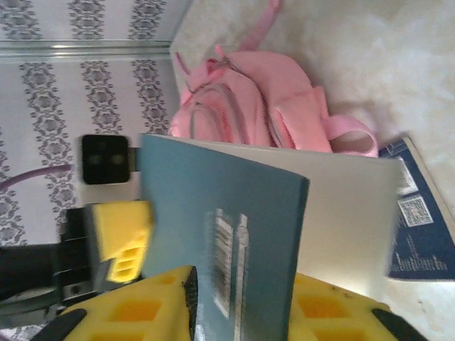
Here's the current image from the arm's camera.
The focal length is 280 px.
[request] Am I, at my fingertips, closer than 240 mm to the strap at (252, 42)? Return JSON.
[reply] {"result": false}
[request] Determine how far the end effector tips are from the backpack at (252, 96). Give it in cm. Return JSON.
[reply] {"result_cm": 27}
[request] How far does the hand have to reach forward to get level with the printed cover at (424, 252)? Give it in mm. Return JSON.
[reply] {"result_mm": 134}
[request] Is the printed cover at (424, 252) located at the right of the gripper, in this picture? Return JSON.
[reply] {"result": true}
